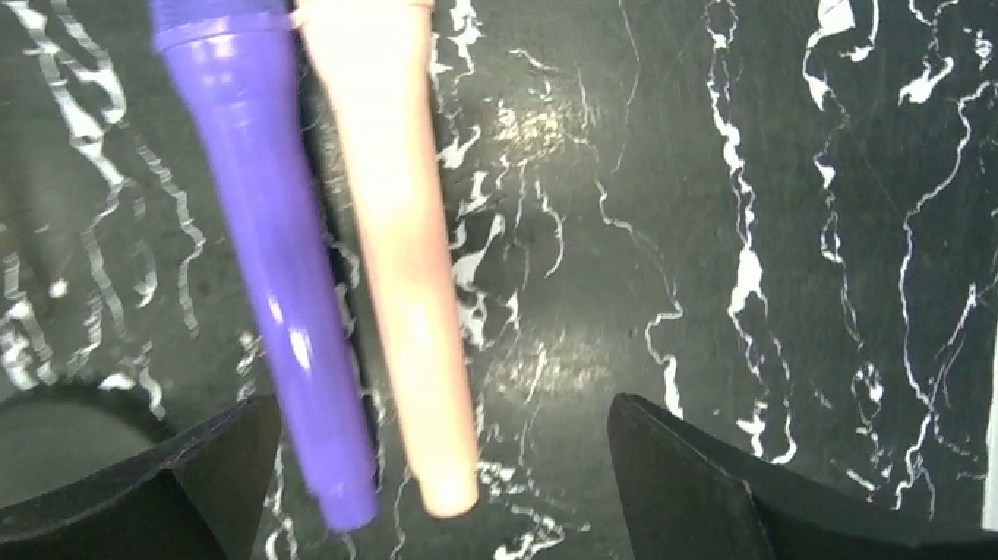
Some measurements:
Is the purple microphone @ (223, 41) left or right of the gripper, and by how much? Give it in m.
0.071 m to the left
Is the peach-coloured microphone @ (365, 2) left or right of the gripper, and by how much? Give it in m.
0.024 m to the left
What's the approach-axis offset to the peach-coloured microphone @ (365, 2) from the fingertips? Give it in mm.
130 mm
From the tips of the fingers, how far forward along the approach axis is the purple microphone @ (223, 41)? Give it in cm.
12.3 cm
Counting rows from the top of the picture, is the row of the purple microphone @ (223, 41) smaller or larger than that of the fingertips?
smaller
